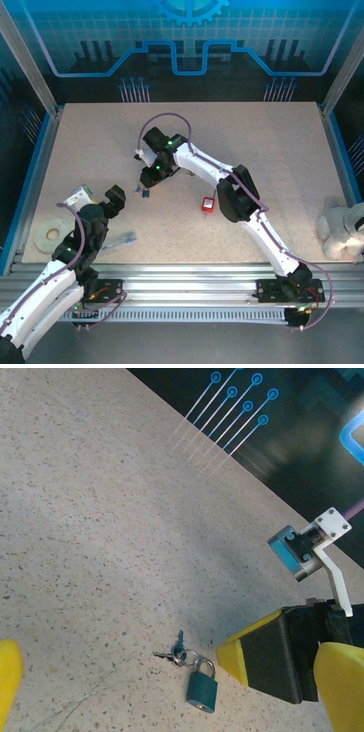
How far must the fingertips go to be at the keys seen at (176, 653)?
That's about 173 mm.
